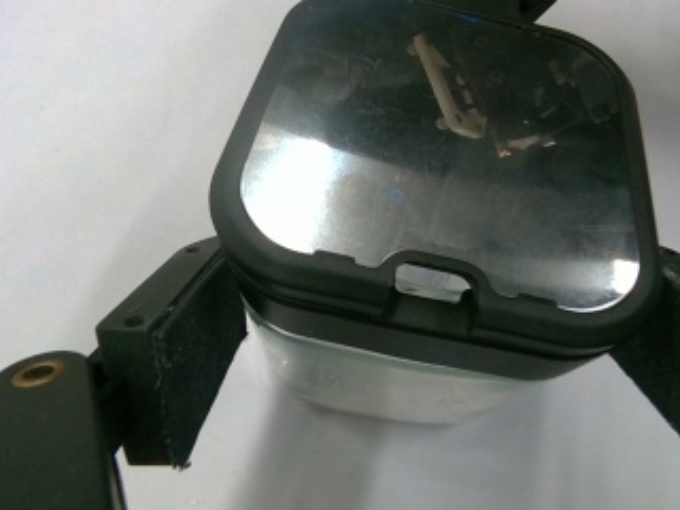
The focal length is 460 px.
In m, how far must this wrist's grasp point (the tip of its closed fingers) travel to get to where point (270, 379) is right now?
0.066

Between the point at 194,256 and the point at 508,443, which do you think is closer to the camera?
the point at 194,256

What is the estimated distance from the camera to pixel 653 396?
3.19 inches

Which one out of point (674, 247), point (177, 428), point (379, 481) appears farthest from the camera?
point (674, 247)

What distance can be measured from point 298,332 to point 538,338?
0.128 feet

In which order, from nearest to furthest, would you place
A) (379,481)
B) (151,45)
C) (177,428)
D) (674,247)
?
(177,428), (379,481), (674,247), (151,45)

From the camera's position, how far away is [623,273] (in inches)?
2.78

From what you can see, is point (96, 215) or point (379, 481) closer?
point (379, 481)

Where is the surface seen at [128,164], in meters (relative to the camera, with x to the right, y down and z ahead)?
(-0.081, -0.035, 0.184)

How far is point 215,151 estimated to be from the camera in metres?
0.188

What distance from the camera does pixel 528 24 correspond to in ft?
0.309

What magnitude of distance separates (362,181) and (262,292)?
24 mm

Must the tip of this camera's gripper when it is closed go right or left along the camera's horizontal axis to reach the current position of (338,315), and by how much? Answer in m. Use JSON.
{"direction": "left", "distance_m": 0.018}

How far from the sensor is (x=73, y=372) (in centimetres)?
6.6

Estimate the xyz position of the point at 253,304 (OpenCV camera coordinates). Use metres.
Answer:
(-0.014, 0.008, 0.080)

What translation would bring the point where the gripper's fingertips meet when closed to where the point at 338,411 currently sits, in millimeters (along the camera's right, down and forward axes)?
(-18, 46, 31)

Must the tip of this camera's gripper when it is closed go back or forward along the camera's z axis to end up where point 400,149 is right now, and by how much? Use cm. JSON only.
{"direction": "back", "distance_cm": 3.1}

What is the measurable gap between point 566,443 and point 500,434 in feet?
0.070

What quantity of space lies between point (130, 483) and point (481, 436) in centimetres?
10.3

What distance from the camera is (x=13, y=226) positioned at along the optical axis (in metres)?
0.170

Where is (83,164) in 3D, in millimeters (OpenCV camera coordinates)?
(-98, -35, 183)

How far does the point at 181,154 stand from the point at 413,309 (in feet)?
0.476

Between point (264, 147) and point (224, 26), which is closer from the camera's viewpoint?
point (264, 147)

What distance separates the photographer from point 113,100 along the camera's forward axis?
0.651 feet

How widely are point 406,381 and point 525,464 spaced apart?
0.246ft

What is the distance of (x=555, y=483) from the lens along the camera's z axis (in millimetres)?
135

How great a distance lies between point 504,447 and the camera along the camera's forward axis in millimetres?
139
